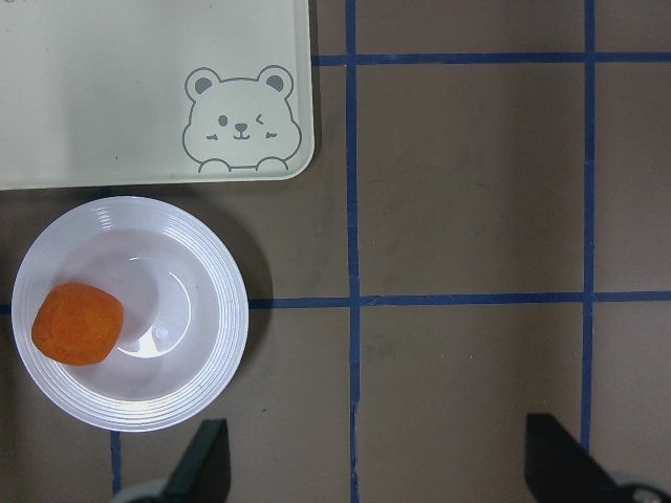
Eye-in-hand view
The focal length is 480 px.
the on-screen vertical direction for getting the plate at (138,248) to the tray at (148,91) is up
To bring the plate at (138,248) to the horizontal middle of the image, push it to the right.
